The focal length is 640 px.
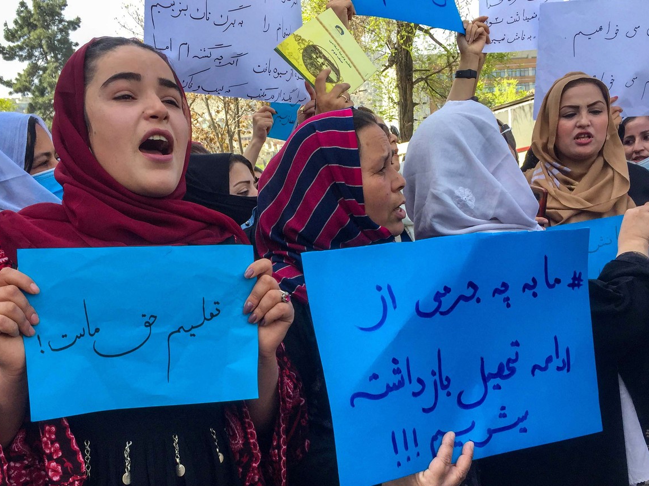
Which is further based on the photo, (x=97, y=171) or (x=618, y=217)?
(x=618, y=217)

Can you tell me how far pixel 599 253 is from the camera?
82.6 inches

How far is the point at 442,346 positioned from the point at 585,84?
195 centimetres

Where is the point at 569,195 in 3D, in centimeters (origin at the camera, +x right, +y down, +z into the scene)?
(98, -19, 260)

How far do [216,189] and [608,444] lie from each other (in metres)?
2.28

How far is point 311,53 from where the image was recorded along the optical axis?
2.69 meters

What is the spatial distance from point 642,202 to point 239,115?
16095 millimetres

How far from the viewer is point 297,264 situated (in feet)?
5.82

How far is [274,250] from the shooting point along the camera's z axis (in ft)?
6.09

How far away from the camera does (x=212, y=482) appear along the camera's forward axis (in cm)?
134

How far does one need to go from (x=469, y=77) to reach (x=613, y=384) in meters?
1.54

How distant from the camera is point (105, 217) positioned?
1.31 metres

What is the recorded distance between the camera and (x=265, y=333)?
1297 mm

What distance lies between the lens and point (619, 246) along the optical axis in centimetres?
192

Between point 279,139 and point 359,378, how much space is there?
103 inches

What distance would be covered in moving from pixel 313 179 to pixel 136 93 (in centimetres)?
60

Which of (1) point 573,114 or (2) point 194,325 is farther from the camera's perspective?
(1) point 573,114

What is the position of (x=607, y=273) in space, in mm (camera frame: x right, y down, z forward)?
(795, 86, 1839)

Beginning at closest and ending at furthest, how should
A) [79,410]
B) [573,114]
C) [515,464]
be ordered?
[79,410]
[515,464]
[573,114]

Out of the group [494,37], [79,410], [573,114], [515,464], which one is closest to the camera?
[79,410]

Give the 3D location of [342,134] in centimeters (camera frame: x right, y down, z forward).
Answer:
(5, -31, 183)

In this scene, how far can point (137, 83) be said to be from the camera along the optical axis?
1.37 m

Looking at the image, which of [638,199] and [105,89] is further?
[638,199]
